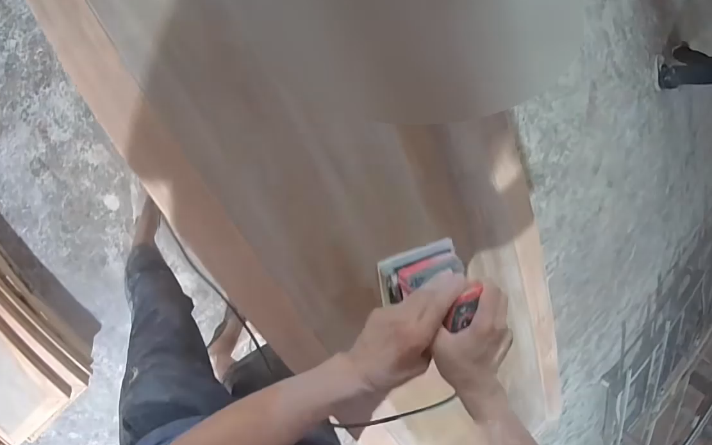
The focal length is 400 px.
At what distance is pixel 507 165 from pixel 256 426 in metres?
0.490

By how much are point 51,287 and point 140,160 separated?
866 mm

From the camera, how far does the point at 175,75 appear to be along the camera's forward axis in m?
0.367

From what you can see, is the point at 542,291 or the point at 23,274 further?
the point at 23,274

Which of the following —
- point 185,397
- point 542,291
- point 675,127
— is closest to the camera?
point 185,397

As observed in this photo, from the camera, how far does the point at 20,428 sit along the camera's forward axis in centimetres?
72.9

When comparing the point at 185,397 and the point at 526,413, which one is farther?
the point at 526,413

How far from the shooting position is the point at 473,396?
410 mm

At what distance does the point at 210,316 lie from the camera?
1133mm

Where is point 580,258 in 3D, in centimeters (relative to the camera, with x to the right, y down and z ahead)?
(119.4, 14.5, 186.1)

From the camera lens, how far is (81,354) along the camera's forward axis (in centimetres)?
88.1

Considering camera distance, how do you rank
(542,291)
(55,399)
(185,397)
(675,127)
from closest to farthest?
1. (185,397)
2. (542,291)
3. (55,399)
4. (675,127)

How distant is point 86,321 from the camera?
0.953 metres

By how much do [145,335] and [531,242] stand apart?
64.4cm

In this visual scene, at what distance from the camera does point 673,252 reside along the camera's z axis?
252.0 cm

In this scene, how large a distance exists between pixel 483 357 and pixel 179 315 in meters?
0.473

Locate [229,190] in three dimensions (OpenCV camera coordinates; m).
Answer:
(-0.135, -0.038, 0.413)

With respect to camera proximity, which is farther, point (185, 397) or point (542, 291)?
point (542, 291)

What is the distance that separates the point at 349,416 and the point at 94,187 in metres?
0.896

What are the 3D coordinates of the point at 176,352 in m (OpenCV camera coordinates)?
(-0.259, 0.179, 0.502)

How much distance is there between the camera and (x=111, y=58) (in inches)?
13.02

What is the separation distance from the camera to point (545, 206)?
1618 mm

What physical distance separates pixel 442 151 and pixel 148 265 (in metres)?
0.573
